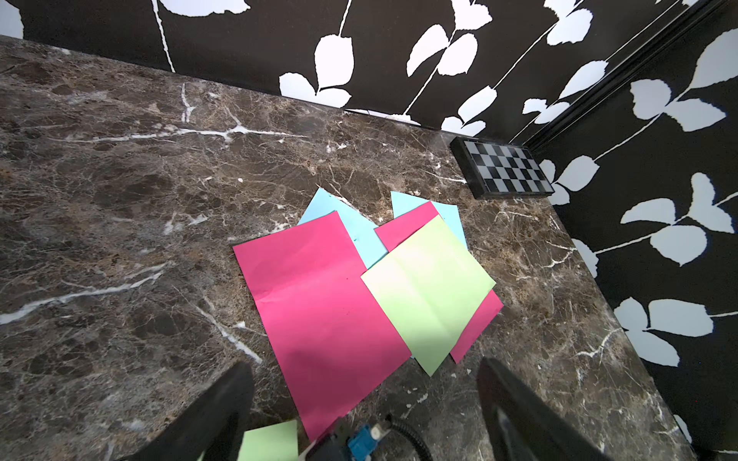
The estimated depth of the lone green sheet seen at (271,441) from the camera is 166 millimetres.
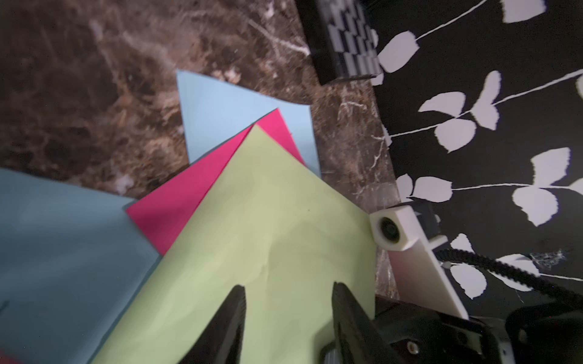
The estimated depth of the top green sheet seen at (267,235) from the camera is 159 millimetres.
